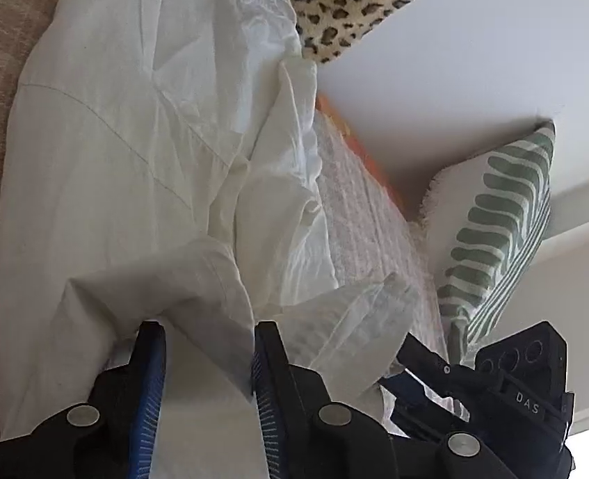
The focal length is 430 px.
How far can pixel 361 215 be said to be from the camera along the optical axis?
48.7cm

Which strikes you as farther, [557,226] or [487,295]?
[557,226]

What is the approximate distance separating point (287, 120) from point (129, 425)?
282 millimetres

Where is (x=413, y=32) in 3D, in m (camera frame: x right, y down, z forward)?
(0.181, -0.288, 0.550)

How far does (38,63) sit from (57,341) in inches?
4.19

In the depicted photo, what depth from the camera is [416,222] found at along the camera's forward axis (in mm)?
826

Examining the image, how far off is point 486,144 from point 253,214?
76.2 cm

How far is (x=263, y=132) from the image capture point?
0.310 meters

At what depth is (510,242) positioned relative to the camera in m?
0.794

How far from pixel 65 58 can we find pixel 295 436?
0.150 meters

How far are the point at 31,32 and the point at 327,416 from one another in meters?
0.193

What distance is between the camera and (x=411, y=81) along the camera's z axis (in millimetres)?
641

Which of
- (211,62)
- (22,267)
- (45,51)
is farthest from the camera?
(211,62)

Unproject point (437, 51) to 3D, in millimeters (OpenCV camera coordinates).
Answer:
(228, -277, 587)

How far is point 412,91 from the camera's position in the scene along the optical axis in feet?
2.166

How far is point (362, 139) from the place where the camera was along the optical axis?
747mm

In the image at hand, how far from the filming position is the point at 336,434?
0.077 metres

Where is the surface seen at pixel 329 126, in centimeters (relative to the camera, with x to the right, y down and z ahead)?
(4.4, -12.9, 48.8)

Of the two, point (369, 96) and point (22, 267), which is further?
point (369, 96)

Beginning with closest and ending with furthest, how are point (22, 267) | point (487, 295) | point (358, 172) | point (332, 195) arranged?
point (22, 267), point (332, 195), point (358, 172), point (487, 295)

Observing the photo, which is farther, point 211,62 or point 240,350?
point 211,62

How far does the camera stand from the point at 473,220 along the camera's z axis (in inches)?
31.98

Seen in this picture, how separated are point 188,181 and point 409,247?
575 mm
